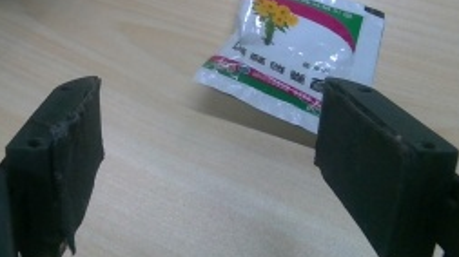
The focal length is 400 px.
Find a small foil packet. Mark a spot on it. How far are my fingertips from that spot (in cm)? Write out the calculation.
Where the fingertips would meet: pixel (204, 106), depth ≈ 11.2 cm
Small foil packet: pixel (305, 37), depth ≈ 17.7 cm
Forward = object depth − fingertip depth = 17.7 − 11.2 = 6.5 cm
Right of the fingertips ≈ 5.1 cm
Down from the fingertips ≈ -2.6 cm
Distance = √(forward² + right² + down²) = √(6.5² + 5.1² + (-2.6)²) = 8.7 cm
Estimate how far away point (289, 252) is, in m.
0.131
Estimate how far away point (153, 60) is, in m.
0.185
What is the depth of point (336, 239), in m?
0.133
